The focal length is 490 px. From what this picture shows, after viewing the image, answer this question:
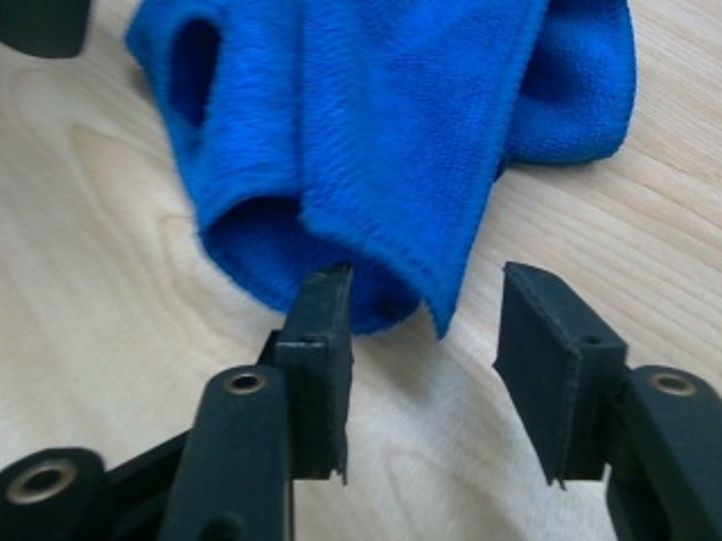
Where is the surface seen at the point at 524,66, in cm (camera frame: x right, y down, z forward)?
(4.4, -5.5, 12.9)

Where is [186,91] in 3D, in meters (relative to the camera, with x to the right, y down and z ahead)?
(-0.053, -0.055, 0.152)

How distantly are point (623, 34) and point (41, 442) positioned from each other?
195mm

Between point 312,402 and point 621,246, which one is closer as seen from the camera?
point 312,402

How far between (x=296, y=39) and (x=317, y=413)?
9.5 cm

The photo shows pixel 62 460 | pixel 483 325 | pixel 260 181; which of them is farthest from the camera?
pixel 483 325

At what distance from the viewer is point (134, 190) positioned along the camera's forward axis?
162 millimetres

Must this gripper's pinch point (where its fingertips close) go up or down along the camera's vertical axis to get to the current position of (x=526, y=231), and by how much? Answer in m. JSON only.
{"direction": "up", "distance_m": 0.018}

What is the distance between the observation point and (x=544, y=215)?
0.491 feet

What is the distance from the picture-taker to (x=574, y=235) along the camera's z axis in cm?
14.6

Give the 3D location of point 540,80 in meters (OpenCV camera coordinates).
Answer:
(0.056, -0.060, 0.151)

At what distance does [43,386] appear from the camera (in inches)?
5.16

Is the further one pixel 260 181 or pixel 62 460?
pixel 260 181

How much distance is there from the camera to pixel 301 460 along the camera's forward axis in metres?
0.07

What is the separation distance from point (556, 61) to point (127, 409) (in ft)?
0.51

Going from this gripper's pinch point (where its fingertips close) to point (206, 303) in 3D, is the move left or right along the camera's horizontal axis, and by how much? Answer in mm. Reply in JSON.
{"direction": "left", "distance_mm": 58}

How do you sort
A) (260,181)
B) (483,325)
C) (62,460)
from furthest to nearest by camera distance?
1. (483,325)
2. (260,181)
3. (62,460)

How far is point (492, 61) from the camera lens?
0.442 ft

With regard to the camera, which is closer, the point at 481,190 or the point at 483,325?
the point at 481,190

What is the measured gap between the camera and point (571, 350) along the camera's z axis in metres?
0.07

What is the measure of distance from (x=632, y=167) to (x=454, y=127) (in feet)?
0.24

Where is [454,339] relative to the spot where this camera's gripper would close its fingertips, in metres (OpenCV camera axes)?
(0.011, 0.012, 0.020)

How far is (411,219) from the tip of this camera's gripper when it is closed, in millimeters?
20

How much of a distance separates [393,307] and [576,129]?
0.264 ft

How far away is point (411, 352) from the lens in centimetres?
13.0

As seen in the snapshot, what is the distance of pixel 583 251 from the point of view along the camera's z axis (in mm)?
143

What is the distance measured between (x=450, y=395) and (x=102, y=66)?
0.587ft
